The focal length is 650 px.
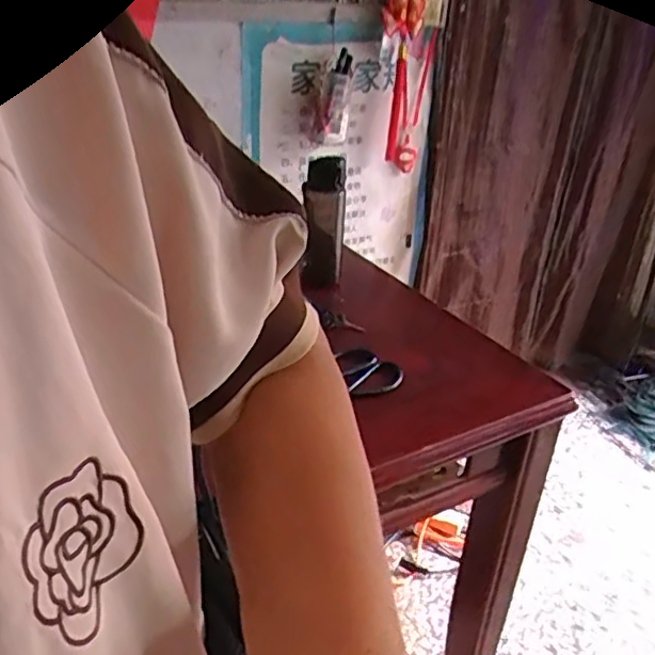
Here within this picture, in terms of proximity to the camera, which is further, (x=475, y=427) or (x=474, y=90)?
(x=474, y=90)

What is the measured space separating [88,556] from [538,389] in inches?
27.72

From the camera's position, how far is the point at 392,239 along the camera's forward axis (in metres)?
1.517

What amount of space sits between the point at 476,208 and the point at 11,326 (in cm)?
153.1

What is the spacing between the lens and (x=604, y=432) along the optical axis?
76.35 inches

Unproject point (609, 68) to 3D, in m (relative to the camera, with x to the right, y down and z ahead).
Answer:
(0.566, -0.519, 1.309)

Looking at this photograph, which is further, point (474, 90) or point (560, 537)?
point (560, 537)

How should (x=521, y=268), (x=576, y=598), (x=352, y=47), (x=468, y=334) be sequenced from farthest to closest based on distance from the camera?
(x=521, y=268) → (x=576, y=598) → (x=352, y=47) → (x=468, y=334)

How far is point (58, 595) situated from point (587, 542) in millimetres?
1612

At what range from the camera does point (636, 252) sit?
1.770m

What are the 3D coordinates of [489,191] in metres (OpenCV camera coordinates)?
(0.394, -0.332, 1.592)

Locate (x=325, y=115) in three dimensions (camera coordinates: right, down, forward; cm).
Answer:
(-0.3, -41.0, 126.2)

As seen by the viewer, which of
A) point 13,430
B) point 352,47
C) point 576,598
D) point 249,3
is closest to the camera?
point 13,430

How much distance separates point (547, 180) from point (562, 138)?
0.367ft

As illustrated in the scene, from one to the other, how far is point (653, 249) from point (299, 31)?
3.797 ft

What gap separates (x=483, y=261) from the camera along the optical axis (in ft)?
5.485

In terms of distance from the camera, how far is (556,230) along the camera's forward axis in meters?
1.647

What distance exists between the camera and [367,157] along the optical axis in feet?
4.409

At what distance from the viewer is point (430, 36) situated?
1300mm

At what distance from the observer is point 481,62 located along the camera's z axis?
132.5 cm

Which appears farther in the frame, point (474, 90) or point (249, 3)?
point (474, 90)

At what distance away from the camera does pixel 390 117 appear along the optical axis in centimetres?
135.0

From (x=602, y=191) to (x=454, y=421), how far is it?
96.1cm
